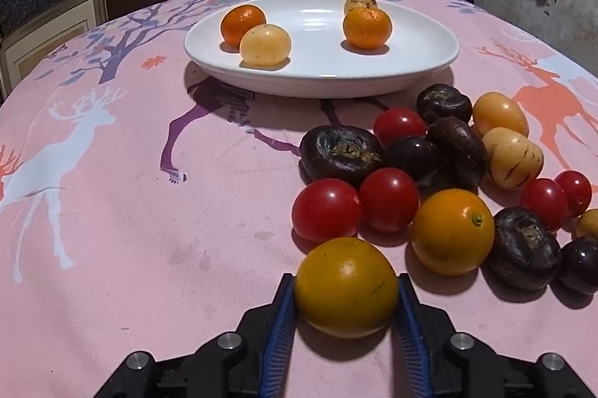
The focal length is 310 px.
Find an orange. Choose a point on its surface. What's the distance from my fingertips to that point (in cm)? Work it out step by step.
Where the fingertips would meet: at (344, 287), depth ~ 13.1 cm
Orange: at (451, 230), depth ~ 11.5 cm
Forward = object depth - fingertip depth = 11.5 - 13.1 = -1.6 cm
Right of the fingertips ~ 4.2 cm
Down from the fingertips ~ -2.6 cm
Straight-line distance = sqrt(forward**2 + right**2 + down**2) = sqrt((-1.6)**2 + 4.2**2 + (-2.6)**2) = 5.2 cm
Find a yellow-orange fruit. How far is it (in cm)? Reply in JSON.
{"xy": [347, 286], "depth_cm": 9.7}
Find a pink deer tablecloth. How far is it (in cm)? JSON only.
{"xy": [122, 238], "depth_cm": 13.4}
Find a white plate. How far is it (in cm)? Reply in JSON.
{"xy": [399, 61], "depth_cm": 26.5}
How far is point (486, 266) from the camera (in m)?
0.140
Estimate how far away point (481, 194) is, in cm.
17.1
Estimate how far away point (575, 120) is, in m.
0.246
